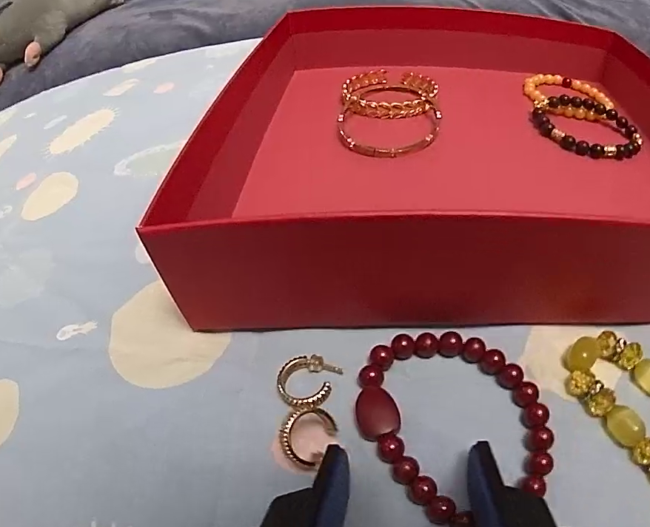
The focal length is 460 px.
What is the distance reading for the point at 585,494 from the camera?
101mm

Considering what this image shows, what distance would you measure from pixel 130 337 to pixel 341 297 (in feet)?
0.283

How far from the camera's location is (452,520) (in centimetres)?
10.2

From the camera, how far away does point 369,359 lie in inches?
5.60

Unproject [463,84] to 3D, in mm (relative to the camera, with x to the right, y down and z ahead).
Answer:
(88, -125, 285)

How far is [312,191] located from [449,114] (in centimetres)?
10.5

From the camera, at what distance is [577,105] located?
0.242 meters

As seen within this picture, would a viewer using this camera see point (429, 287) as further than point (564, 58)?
No

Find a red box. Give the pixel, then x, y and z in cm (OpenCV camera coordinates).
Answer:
[480,274], at (4.5, 0.3, 12.8)

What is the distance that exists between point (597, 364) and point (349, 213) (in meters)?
0.096

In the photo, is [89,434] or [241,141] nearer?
[89,434]

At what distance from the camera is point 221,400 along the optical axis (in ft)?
0.460

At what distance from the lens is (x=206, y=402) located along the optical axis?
0.141m

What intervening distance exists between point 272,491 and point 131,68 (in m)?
0.452

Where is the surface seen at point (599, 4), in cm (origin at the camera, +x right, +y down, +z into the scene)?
(51.7, -56.7, 70.3)

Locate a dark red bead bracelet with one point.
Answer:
[458,422]

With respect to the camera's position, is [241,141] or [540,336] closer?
[540,336]

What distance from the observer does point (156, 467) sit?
0.413 ft

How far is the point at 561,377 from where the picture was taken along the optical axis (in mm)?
128
